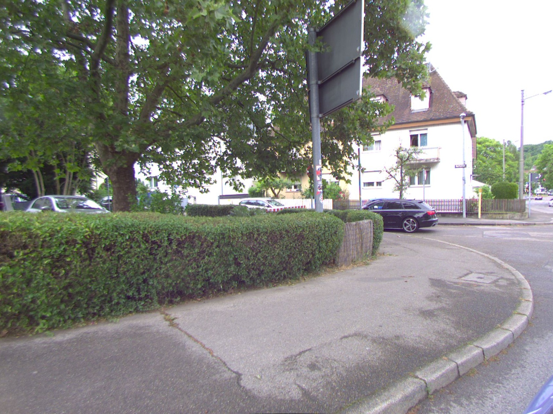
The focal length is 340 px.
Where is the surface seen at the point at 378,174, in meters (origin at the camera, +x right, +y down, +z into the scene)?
(8.26, -2.55, 27.45)

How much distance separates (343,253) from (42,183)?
759 inches

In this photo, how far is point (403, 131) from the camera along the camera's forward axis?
26.2m

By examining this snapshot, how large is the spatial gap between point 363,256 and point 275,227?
3.07 meters

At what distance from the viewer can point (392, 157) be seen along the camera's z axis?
87.7 feet

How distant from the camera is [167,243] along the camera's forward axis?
4059 millimetres

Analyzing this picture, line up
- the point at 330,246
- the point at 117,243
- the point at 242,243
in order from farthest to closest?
1. the point at 330,246
2. the point at 242,243
3. the point at 117,243

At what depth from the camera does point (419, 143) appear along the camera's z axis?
25.8 metres

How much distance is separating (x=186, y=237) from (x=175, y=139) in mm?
3443

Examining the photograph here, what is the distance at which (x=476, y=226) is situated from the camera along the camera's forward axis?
17.1 meters

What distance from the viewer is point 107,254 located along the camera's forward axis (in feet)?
12.0

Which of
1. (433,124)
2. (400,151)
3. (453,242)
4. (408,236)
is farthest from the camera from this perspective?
(433,124)

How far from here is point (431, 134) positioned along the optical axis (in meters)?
25.1

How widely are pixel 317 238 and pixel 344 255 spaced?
128cm

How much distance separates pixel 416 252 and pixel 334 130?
424 cm

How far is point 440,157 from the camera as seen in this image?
24716 mm

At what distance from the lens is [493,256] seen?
26.8ft

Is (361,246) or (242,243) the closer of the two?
(242,243)

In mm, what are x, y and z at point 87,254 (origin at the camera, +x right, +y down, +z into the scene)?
(-1960, 472, 3650)

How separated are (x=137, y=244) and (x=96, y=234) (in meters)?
0.49

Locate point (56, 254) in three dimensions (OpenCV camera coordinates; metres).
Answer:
(-2.11, 0.44, 3.39)

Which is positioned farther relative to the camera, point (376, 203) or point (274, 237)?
point (376, 203)

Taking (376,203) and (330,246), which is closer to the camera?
(330,246)
